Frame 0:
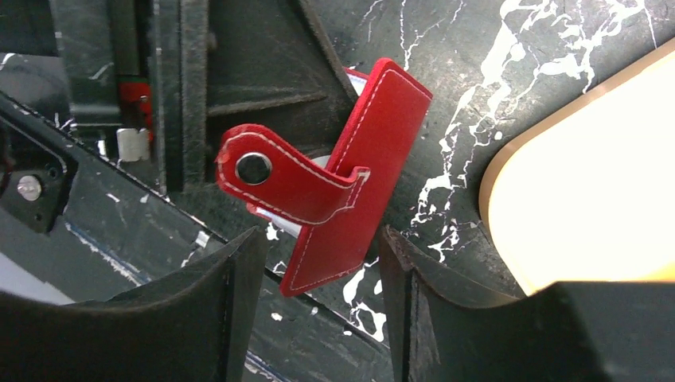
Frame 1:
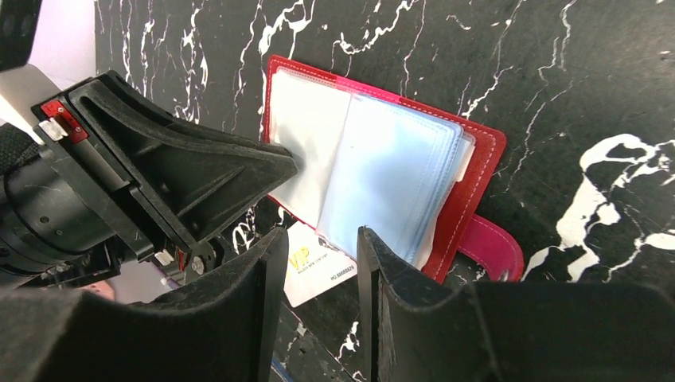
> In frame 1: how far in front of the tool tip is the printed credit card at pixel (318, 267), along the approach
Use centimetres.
3.8 cm.
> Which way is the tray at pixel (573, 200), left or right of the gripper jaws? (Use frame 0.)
Right.
